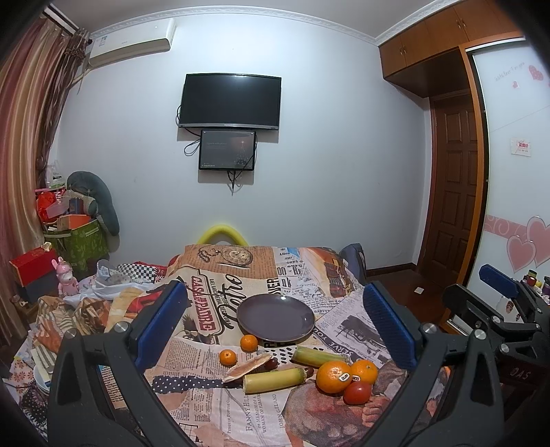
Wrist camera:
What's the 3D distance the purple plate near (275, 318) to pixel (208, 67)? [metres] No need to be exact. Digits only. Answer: 1.7
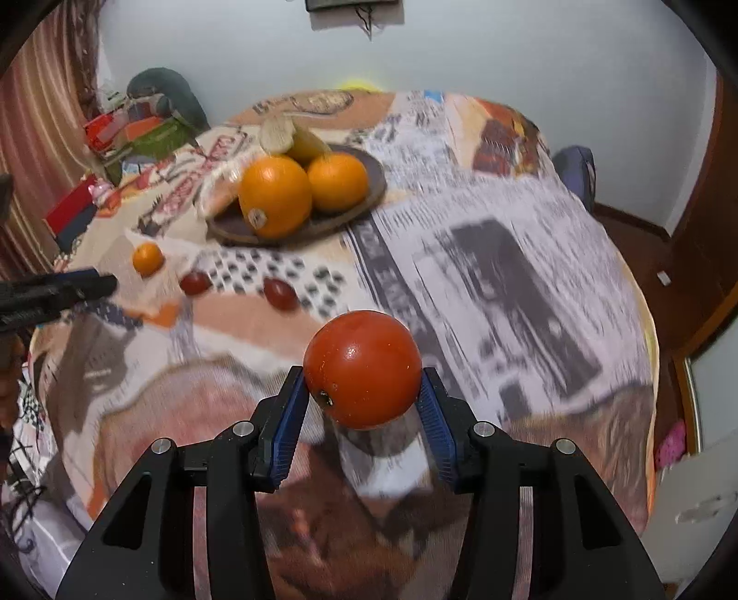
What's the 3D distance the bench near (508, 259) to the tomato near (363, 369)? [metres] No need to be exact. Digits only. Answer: 0.2
